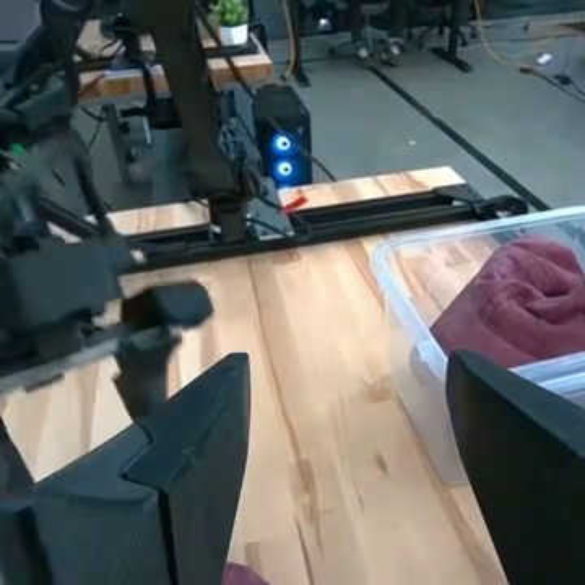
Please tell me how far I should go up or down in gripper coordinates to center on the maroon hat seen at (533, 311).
down: 10cm
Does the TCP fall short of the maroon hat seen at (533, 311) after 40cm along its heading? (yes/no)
no
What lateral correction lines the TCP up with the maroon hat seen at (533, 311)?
right: 16cm
